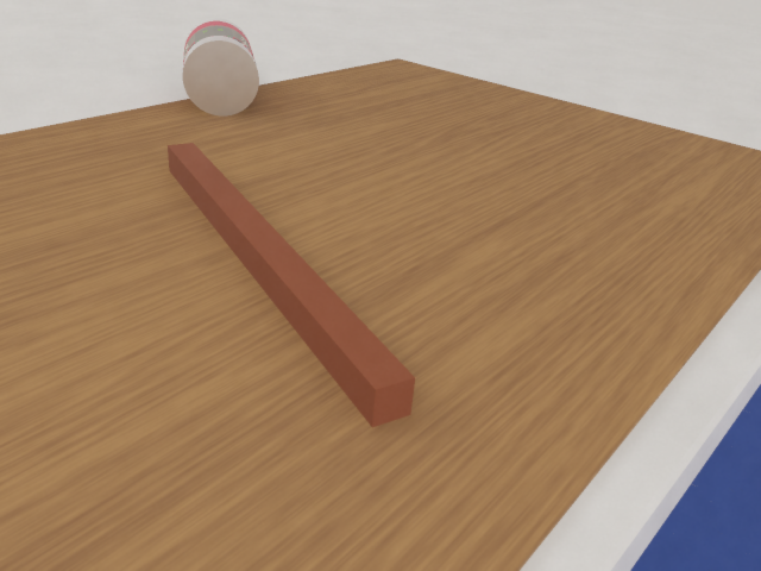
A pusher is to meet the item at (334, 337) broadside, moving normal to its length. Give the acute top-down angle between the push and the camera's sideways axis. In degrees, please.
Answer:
32°.
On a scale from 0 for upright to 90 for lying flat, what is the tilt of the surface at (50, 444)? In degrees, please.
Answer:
90°.
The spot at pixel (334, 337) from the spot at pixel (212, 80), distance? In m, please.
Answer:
0.285 meters.
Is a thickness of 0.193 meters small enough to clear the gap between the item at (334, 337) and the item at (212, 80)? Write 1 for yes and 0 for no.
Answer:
0
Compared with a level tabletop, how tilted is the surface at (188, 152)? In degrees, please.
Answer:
0°.
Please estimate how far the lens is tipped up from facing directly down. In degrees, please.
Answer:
60°.
